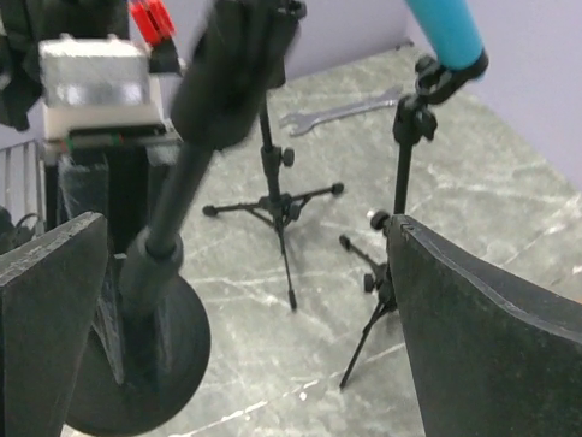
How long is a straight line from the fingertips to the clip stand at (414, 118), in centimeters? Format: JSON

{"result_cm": 26.6}

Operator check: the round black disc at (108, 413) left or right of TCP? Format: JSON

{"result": "left"}

